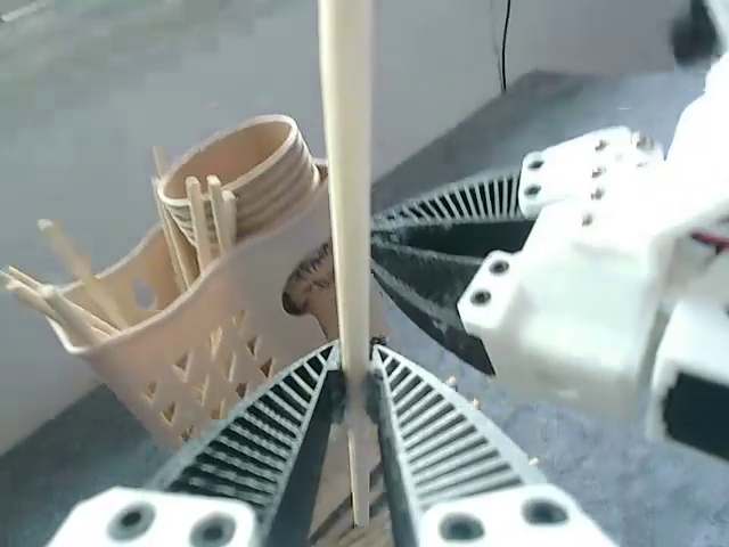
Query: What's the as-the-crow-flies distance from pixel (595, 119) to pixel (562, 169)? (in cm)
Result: 46.8 cm
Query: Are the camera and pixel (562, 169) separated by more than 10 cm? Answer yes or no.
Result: yes
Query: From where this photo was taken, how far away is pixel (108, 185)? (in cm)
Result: 44.6 cm
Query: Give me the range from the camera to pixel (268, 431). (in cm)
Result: 9.8 cm
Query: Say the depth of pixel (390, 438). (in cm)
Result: 9.7 cm
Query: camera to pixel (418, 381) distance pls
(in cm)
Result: 11.0 cm
